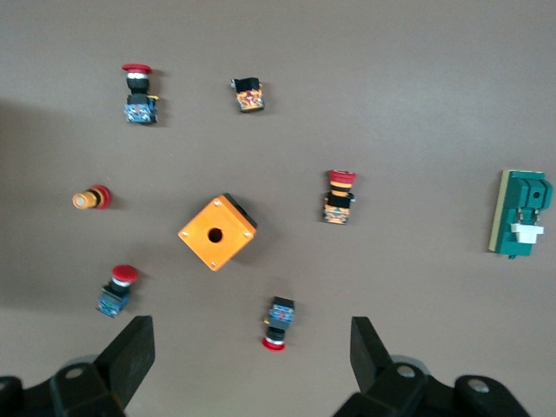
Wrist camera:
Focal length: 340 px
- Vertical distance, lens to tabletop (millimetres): 499
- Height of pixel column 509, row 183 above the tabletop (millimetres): 15
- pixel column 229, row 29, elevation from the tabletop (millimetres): 0
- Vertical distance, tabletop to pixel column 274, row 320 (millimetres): 28
